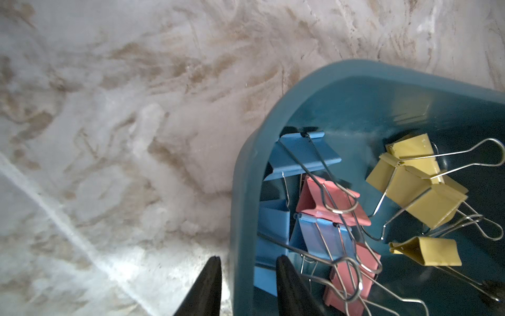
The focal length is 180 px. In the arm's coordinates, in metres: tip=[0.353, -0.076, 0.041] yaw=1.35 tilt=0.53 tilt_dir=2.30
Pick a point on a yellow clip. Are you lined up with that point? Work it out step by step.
Yellow clip: at (432, 251)
Where the gripper would land: (236, 237)
Offset right in the picture ≈ 0.148 m
Offset up in the picture ≈ -0.016 m
Picture right, in the arm's axes = (cos(yaw), sin(yaw)) = (cos(1.35), sin(1.35)) = (0.219, 0.976)
Picture up, in the arm's axes = (-sin(yaw), cos(yaw)) = (-0.976, 0.219)
Move = offset right × picture right + offset up × picture up = 0.148 × (0.219, 0.976) + (-0.016) × (-0.976, 0.219) = (0.048, 0.141) m
New position = tip + move = (0.353, -0.076) + (0.048, 0.141) = (0.401, 0.065) m
Distance to move = √(0.048² + 0.141²) = 0.149 m
Lined up (within 0.02 m)? 0.149 ≥ 0.02, so no
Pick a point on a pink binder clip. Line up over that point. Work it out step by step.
Pink binder clip: at (311, 205)
Where the gripper would land: (236, 237)
Offset right in the picture ≈ 0.044 m
Offset up in the picture ≈ 0.024 m
Picture right, in the arm's axes = (cos(yaw), sin(yaw)) = (cos(1.35), sin(1.35)) = (0.219, 0.976)
Picture up, in the arm's axes = (-sin(yaw), cos(yaw)) = (-0.976, 0.219)
Move = offset right × picture right + offset up × picture up = 0.044 × (0.219, 0.976) + 0.024 × (-0.976, 0.219) = (-0.014, 0.048) m
New position = tip + move = (0.353, -0.076) + (-0.014, 0.048) = (0.339, -0.028) m
Distance to move = √((-0.014)² + 0.048²) = 0.050 m
Lined up already (within 0.02 m)? 0.050 ≥ 0.02, so no
